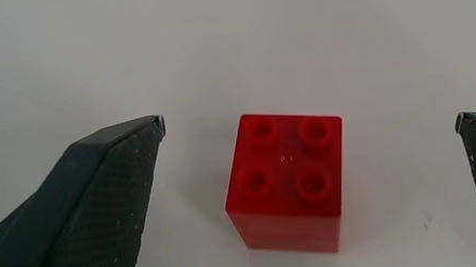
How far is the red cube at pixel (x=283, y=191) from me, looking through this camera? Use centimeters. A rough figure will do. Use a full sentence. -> From where the picture was taken, the red cube at pixel (x=283, y=191) is about 12 centimeters away.
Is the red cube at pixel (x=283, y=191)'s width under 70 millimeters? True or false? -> True
